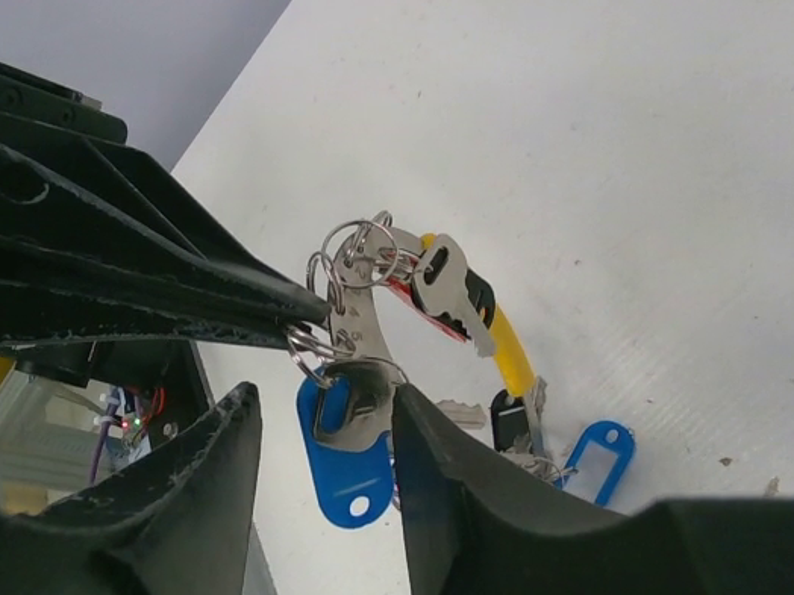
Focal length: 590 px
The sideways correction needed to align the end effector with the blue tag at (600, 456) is 4.5 in to the right.
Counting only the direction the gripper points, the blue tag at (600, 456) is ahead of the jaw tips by 1.3 in.
